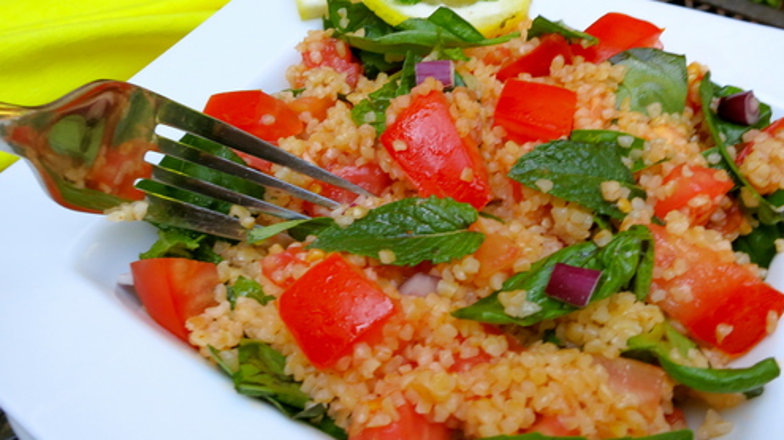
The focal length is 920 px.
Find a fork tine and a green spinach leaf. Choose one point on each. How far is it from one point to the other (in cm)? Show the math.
Fork tine: pixel (243, 141), depth ≈ 20.7 cm
Green spinach leaf: pixel (536, 279), depth ≈ 19.1 cm
Offset across the image ≈ 7.0 cm
Depth offset = 20.7 − 19.1 = 1.6 cm
Distance = √(offset across the image² + depth offset²) = √(7.0² + 1.6²) = 7.2 cm
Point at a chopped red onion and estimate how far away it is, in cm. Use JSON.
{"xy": [572, 284], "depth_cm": 18.6}
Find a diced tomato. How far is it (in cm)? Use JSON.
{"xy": [713, 295], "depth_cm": 19.1}
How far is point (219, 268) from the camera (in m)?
0.208
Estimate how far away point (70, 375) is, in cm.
17.9
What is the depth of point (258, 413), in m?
0.178
